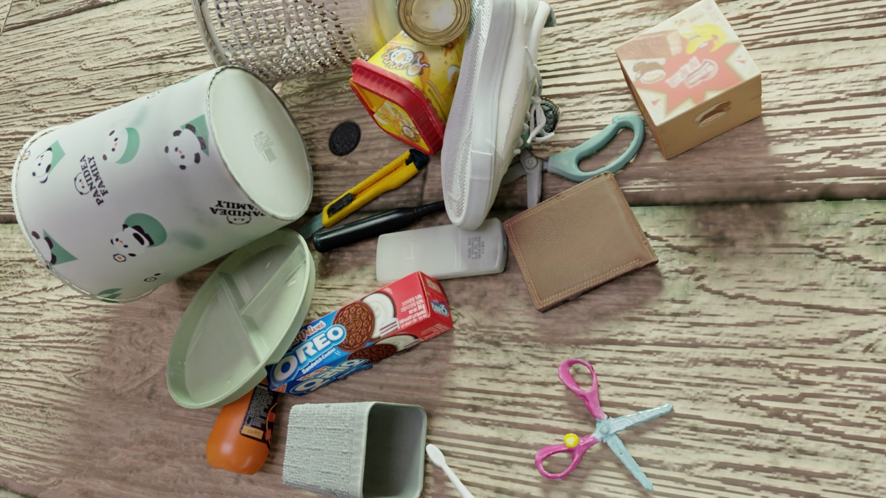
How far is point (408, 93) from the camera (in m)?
0.643
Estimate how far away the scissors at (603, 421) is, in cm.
56.8
